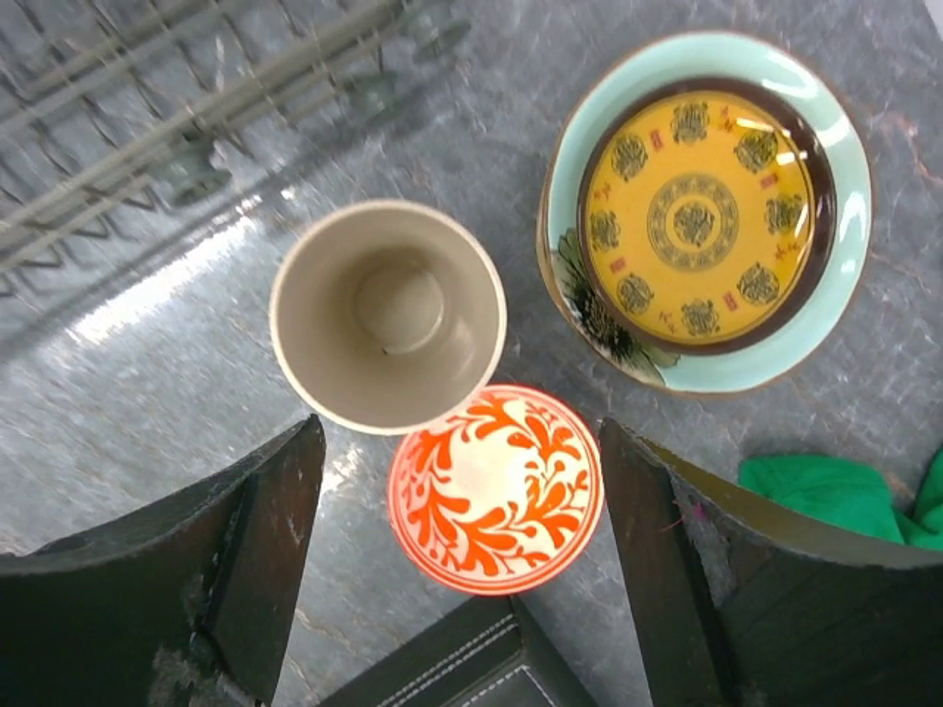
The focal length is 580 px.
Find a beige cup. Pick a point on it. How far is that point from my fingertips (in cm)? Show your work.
Where the fingertips would meet: at (461, 435), depth ≈ 14.9 cm
Beige cup: at (386, 312), depth ≈ 33.9 cm
Forward = object depth − fingertip depth = 33.9 − 14.9 = 19.0 cm
Right of the fingertips ≈ -4.6 cm
Down from the fingertips ≈ -4.5 cm
Distance = √(forward² + right² + down²) = √(19.0² + (-4.6)² + (-4.5)²) = 20.1 cm
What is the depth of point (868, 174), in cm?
32.6
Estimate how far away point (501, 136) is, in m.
0.335
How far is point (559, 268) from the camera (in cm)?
31.3
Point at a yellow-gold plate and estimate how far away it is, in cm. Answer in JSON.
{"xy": [693, 193], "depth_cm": 32.6}
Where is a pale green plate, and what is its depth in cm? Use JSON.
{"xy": [825, 282], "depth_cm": 33.1}
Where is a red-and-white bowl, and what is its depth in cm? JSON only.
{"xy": [497, 488], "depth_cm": 34.6}
